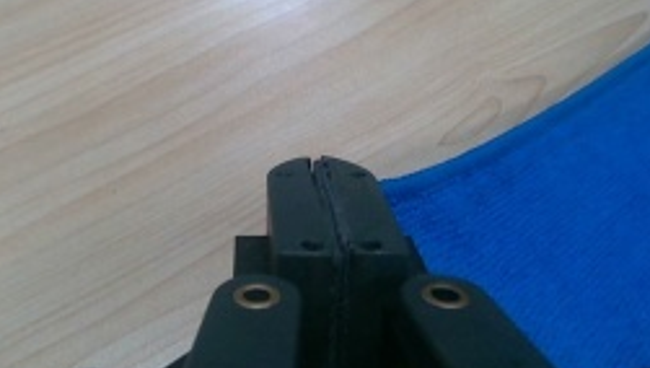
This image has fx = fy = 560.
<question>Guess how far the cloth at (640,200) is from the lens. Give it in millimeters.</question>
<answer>215 millimeters.</answer>
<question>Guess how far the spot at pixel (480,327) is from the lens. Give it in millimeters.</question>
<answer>68 millimeters.</answer>
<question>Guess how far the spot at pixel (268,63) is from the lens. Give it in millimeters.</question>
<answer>237 millimeters.</answer>
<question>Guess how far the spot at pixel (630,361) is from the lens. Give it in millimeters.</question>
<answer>183 millimeters.</answer>
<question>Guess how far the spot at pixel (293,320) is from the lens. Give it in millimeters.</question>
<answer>68 millimeters.</answer>
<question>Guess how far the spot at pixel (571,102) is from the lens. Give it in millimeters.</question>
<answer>239 millimeters.</answer>
